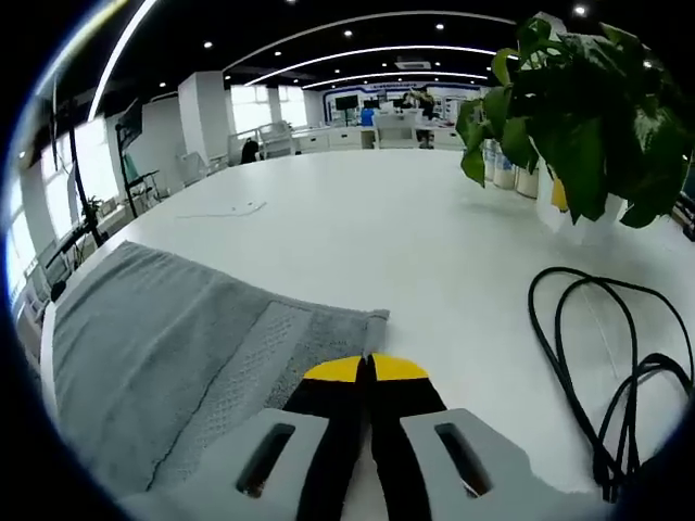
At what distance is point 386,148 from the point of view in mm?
2330

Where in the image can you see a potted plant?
[586, 119]

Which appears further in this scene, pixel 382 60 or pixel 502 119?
pixel 382 60

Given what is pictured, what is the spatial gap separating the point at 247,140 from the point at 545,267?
308.6 centimetres

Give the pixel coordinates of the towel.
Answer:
(163, 337)

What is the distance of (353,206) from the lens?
13.12 inches

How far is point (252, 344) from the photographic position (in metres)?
0.144

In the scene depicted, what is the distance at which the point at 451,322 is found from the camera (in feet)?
0.483

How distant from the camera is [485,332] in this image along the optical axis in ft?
0.441

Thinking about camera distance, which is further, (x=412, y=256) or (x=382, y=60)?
(x=382, y=60)

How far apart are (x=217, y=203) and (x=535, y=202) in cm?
66.5

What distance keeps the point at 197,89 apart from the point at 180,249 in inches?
183.51

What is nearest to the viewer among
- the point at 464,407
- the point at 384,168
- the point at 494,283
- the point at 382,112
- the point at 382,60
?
the point at 464,407

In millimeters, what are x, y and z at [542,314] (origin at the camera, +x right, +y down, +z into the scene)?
(145, 49, 134)

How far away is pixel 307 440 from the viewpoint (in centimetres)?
4.7

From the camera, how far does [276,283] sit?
201mm

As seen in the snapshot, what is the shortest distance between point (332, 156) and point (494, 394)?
0.799 m

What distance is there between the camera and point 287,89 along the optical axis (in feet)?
17.512

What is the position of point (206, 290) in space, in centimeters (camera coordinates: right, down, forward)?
(-15.8, 3.9, 19.8)
